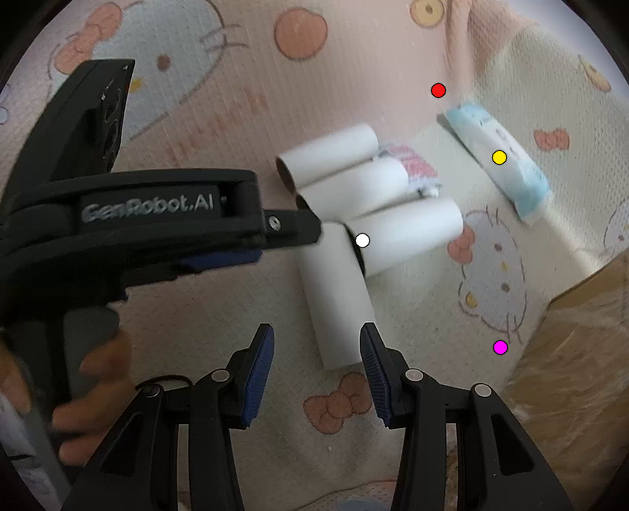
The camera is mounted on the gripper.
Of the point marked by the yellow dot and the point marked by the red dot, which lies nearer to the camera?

the point marked by the yellow dot

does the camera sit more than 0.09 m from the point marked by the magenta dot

yes

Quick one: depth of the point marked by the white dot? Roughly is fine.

0.18 m

